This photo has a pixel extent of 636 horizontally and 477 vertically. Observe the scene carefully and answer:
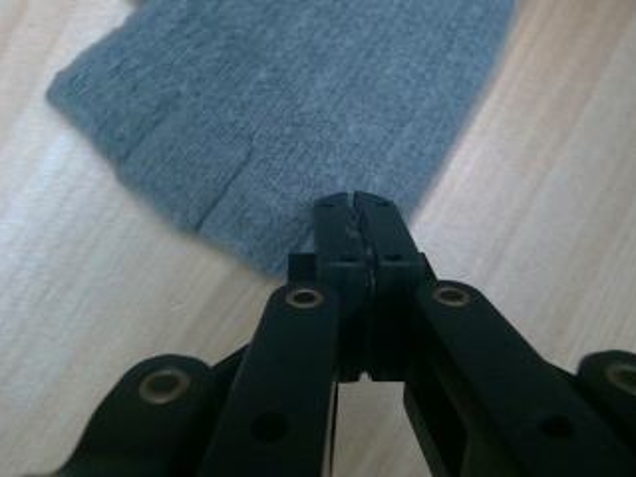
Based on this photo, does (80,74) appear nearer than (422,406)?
No

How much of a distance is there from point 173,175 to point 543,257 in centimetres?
10.4

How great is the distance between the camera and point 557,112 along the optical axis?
0.415 feet

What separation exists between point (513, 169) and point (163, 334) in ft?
0.346

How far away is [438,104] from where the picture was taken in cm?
11.9

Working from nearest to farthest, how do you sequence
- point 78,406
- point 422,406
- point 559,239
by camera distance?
point 422,406
point 78,406
point 559,239

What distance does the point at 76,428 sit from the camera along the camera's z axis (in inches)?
4.06

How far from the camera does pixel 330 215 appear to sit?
0.328ft

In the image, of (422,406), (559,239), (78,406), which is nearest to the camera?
(422,406)

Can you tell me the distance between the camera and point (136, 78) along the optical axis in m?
0.109

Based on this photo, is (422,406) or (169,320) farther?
(169,320)

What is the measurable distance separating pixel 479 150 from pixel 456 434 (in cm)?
8.3

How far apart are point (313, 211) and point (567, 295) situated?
0.077m

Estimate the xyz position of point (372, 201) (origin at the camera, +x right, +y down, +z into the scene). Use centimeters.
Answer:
(1.4, -0.9, 11.2)

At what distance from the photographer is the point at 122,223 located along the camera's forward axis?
0.108 m

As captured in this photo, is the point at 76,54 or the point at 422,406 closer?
the point at 422,406

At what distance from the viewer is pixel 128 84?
10.9 centimetres

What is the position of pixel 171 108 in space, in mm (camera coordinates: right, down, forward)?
(-37, -33, 109)

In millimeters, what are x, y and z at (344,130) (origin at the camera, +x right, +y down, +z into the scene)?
(7, -29, 114)

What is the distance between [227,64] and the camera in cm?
11.1

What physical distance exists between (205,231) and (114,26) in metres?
0.059

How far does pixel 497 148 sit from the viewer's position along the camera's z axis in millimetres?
123

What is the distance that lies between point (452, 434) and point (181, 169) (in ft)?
0.276
